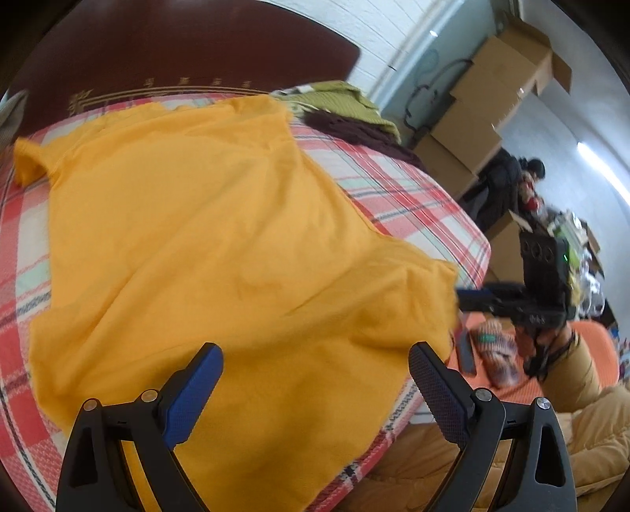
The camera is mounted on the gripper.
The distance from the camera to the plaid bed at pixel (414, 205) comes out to 16.1in.
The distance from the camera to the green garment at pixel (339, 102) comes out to 18.2in.
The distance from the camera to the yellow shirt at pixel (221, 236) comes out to 6.9in.
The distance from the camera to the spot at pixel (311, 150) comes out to 14.0in.
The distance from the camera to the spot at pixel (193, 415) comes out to 2.8in.
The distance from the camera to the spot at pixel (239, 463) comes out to 3.9in.
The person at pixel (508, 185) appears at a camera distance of 46.2in.
